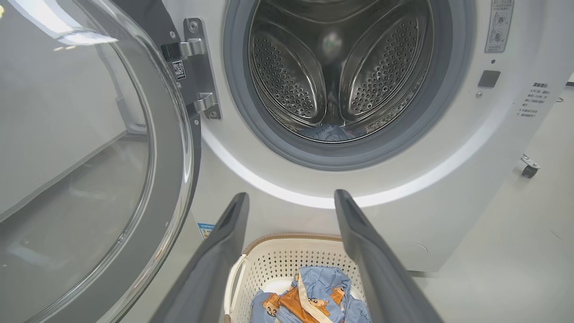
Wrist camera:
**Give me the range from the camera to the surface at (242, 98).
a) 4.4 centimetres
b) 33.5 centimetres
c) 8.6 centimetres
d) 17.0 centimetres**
b

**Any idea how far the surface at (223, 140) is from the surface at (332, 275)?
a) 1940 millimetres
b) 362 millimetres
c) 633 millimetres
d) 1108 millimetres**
b

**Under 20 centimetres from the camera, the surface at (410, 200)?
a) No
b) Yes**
a

